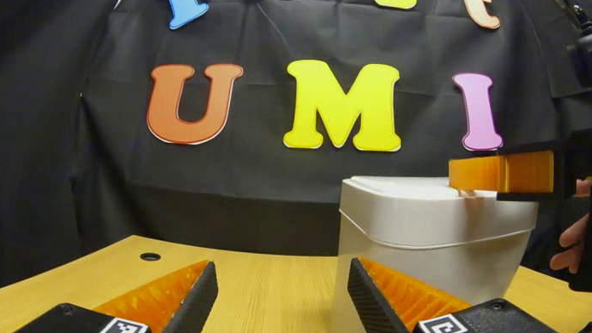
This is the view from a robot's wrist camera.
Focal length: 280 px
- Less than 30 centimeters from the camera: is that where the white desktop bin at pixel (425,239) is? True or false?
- true
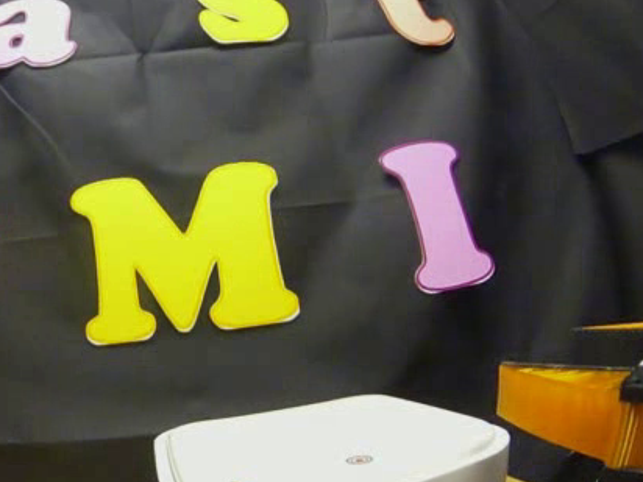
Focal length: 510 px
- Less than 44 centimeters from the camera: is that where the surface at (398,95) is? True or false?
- false
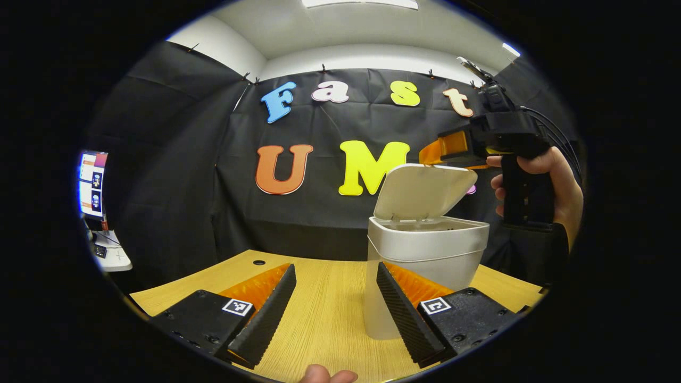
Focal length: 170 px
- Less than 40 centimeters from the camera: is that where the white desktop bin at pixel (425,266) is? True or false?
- true
